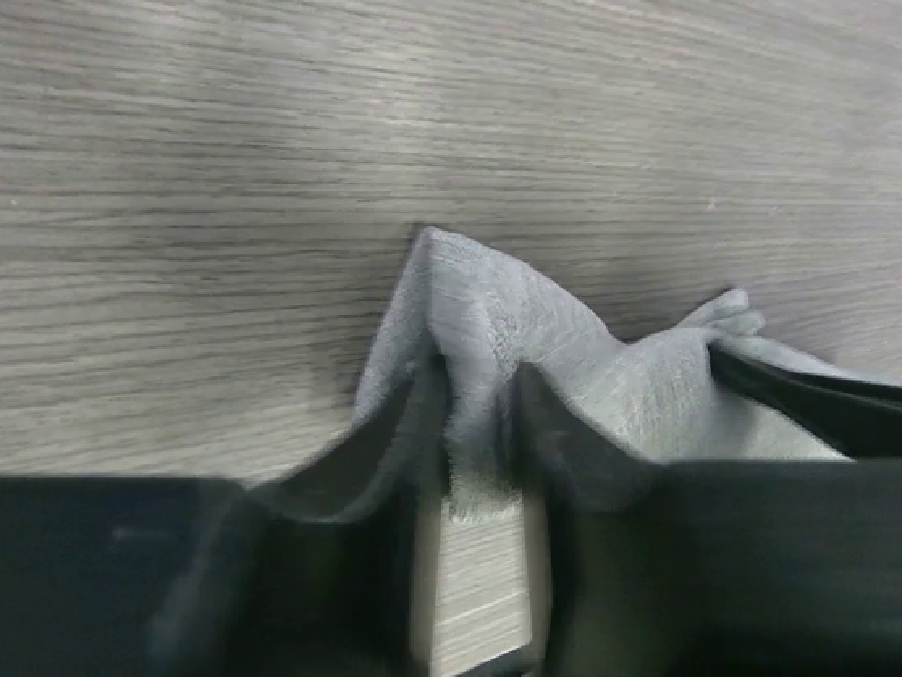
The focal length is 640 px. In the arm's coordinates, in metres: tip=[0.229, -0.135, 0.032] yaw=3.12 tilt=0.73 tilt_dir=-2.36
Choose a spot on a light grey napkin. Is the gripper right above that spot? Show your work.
Light grey napkin: pixel (469, 301)
Going straight down, the gripper lands at: (480, 370)
Gap right in the picture ≈ 0.002 m
Gap up in the picture ≈ 0.014 m
Picture right, in the arm's axes = (cos(yaw), sin(yaw)) = (cos(3.12), sin(3.12)) = (-1.000, 0.022)
Picture up, in the arm's axes = (-sin(yaw), cos(yaw)) = (-0.022, -1.000)
Move = gap right × picture right + gap up × picture up = 0.002 × (-1.000, 0.022) + 0.014 × (-0.022, -1.000) = (-0.002, -0.014) m
New position = tip + move = (0.229, -0.135) + (-0.002, -0.014) = (0.227, -0.149) m
Distance to move = √((-0.002)² + (-0.014)²) = 0.014 m
Lined up (within 0.02 m)? 0.014 < 0.02, so yes
